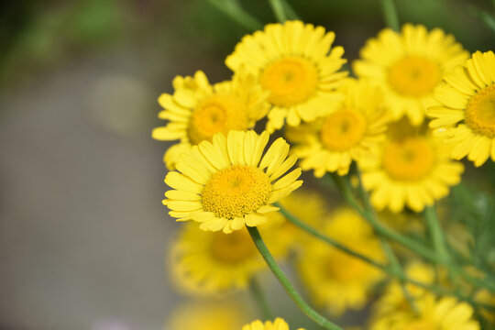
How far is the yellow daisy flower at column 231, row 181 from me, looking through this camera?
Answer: ~221 millimetres
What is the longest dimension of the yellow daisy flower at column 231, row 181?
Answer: ~33 millimetres
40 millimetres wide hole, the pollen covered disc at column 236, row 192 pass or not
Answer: yep
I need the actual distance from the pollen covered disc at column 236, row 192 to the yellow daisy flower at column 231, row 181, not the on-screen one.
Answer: ~7 millimetres
